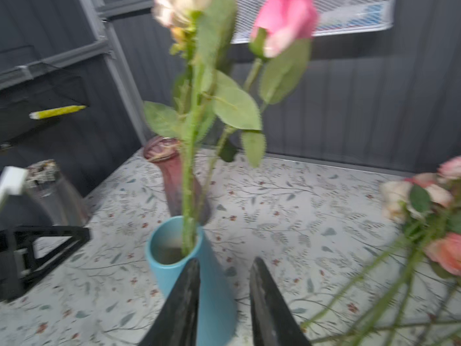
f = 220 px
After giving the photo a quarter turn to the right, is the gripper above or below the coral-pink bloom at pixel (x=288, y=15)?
above
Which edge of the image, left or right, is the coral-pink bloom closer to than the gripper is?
right
